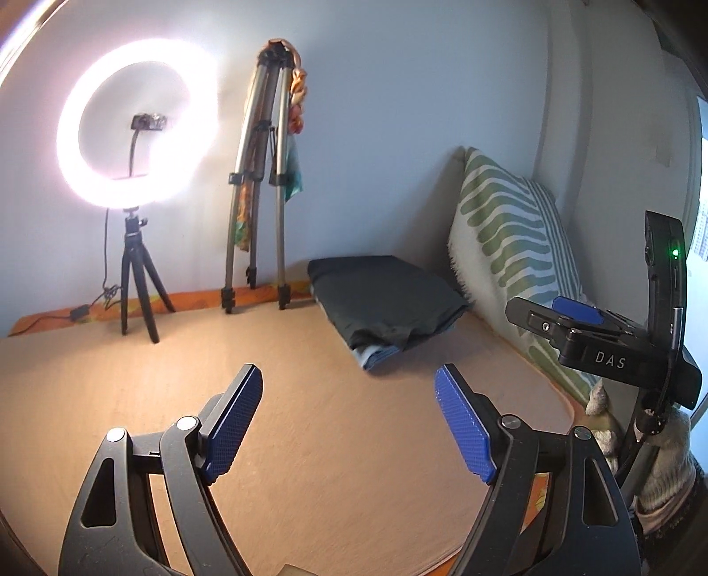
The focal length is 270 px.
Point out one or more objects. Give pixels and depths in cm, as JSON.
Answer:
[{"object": "dark folded pants", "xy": [385, 301], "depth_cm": 46.8}]

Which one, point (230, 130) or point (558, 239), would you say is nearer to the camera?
point (230, 130)

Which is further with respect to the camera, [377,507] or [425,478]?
[425,478]

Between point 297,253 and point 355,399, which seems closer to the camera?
point 355,399

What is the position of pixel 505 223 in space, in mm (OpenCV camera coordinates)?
(394, -171, 566)

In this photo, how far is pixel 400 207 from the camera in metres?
0.650

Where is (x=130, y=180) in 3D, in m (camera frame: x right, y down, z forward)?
(-0.303, -0.157, 0.264)

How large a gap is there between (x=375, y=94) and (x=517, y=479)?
25.12 inches

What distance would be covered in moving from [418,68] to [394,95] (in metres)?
0.112

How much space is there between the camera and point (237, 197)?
389 mm

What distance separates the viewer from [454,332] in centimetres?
53.5

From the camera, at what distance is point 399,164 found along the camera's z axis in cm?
58.7

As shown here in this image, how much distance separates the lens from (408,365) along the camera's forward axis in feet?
1.398

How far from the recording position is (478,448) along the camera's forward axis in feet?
0.222

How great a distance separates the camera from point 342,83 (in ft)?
1.405

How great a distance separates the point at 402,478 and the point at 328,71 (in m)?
0.677

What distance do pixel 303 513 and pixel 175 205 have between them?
512 mm

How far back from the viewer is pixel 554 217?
727 millimetres
